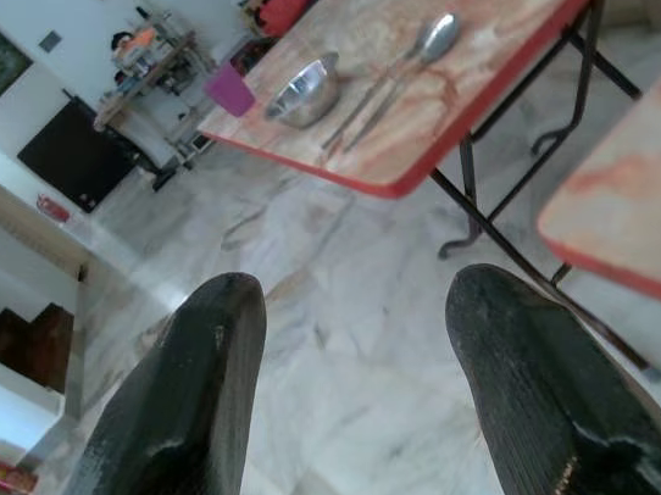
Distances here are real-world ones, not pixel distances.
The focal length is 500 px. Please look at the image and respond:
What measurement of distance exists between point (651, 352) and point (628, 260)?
846 millimetres

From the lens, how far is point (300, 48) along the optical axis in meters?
1.024

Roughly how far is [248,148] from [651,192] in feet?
1.987

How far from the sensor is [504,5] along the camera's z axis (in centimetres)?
51.6

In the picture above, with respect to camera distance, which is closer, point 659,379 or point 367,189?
point 367,189

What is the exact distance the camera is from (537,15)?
45.8 centimetres

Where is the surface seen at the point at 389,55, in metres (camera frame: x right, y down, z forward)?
(0.075, -0.247, 0.634)

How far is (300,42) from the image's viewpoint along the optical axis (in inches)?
41.71

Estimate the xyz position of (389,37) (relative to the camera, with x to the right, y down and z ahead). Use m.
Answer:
(0.081, -0.292, 0.685)

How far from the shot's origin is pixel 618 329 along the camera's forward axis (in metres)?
0.996

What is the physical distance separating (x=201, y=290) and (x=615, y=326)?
1.110 metres

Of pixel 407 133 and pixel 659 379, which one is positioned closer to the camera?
pixel 407 133

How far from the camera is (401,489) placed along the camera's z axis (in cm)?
106.3

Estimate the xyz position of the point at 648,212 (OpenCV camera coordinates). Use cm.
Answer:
(16.2, -1.8, 25.3)

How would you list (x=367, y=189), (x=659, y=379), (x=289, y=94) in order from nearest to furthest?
1. (x=367, y=189)
2. (x=289, y=94)
3. (x=659, y=379)

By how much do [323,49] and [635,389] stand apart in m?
0.913

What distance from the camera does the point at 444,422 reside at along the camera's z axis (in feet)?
3.624

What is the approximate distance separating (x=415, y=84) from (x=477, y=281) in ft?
1.538

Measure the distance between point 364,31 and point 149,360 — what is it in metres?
0.813

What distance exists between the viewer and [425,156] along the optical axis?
0.422 meters

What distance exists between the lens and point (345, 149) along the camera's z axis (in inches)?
20.55

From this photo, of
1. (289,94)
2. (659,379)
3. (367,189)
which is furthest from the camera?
(659,379)
